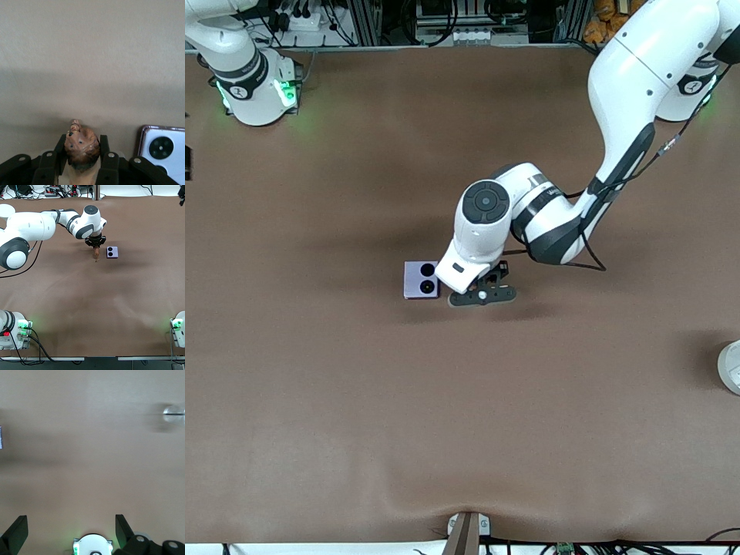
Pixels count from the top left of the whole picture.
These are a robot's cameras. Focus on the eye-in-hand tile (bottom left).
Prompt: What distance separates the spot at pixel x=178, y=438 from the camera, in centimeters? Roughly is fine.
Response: 58 cm.

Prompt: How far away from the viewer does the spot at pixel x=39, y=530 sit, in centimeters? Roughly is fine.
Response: 67 cm.

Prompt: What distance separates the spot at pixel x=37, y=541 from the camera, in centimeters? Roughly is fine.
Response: 69 cm.

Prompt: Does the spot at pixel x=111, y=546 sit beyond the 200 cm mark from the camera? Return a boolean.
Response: False

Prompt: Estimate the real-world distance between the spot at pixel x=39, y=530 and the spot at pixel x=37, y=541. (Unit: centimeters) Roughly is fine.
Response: 7 cm.

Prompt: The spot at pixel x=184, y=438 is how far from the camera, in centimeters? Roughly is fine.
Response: 59 cm.

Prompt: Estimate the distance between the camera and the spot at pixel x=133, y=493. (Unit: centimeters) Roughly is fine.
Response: 64 cm.

